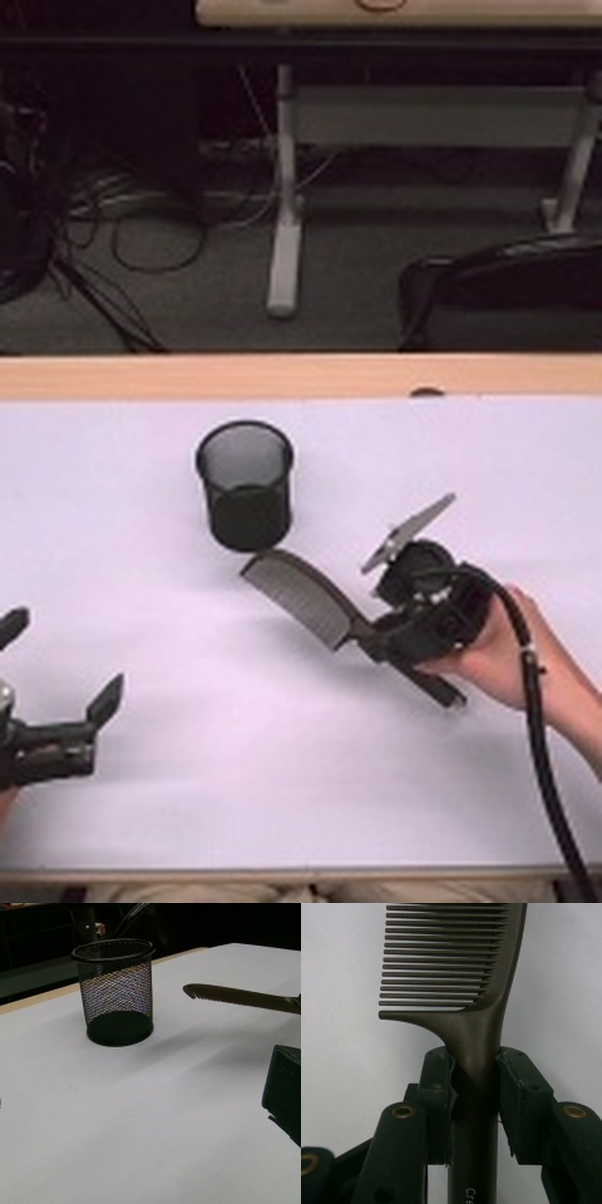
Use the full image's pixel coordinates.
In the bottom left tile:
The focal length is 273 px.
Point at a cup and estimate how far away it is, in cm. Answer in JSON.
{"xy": [116, 991], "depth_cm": 27.9}
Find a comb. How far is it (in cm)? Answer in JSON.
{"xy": [241, 998], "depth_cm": 24.6}
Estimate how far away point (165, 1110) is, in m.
0.223
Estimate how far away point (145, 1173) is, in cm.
17.8
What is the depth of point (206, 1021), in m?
0.343
